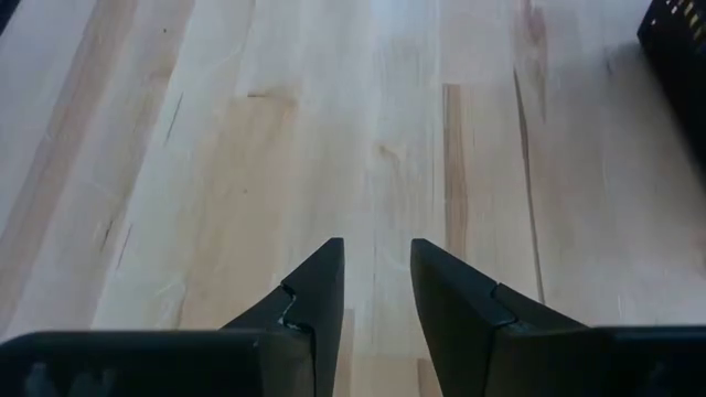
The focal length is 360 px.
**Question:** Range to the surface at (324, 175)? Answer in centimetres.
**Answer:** 20.2 centimetres

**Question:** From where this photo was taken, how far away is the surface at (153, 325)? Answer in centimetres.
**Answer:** 17.8 centimetres

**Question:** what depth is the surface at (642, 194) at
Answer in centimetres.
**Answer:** 18.6 centimetres

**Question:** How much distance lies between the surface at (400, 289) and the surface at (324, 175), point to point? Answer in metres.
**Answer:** 0.074 metres

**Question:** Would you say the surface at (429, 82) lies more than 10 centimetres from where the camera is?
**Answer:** yes

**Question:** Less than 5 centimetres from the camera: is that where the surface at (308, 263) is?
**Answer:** no

